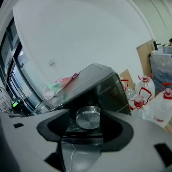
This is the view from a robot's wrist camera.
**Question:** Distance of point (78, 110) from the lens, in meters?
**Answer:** 0.126 m

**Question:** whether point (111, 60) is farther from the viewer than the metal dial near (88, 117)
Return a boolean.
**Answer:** true

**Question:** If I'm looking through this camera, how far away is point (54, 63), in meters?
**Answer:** 0.798 m

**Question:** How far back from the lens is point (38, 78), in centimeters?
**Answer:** 125.0 cm

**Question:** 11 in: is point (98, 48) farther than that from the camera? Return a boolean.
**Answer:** true

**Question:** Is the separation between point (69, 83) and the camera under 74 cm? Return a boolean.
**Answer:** true

